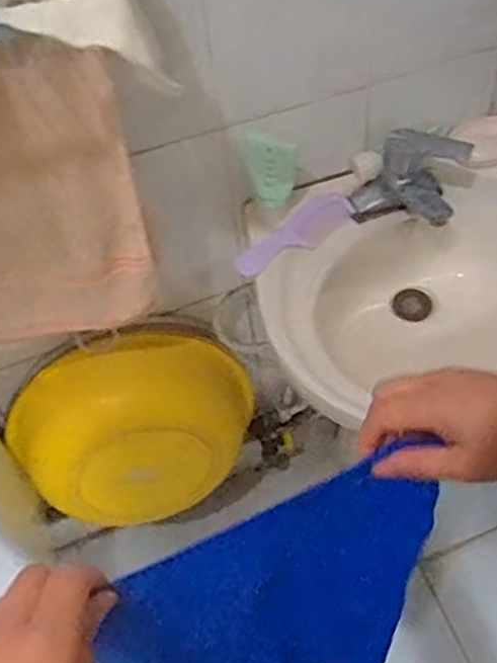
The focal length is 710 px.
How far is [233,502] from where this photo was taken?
55.34 inches

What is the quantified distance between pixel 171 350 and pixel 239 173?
0.927ft

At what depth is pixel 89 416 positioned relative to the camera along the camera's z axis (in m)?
1.018

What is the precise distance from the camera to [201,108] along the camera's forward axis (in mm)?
795

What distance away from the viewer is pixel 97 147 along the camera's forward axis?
0.659 metres

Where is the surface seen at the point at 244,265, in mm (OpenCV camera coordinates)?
(-4, -82, 863)

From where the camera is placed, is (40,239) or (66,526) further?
(66,526)

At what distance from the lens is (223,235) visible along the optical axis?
0.957m

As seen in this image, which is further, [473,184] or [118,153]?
[473,184]

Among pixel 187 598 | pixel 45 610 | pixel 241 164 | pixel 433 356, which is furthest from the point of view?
pixel 433 356

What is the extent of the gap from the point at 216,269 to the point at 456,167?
0.358 metres

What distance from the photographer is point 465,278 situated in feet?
3.120

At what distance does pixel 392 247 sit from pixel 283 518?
0.630m

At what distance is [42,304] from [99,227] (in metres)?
0.118

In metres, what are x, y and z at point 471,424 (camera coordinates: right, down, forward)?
(0.128, 0.053, 0.399)

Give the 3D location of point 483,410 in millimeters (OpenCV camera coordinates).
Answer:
(136, 45, 400)

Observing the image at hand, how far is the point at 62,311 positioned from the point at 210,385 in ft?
1.020

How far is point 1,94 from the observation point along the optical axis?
1.945 feet

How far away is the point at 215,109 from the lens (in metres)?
0.801

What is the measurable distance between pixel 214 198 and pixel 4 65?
36.8cm

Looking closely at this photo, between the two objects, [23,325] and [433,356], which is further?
[433,356]

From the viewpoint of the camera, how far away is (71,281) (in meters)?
0.771

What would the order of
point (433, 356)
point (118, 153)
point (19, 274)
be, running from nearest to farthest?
point (118, 153) → point (19, 274) → point (433, 356)
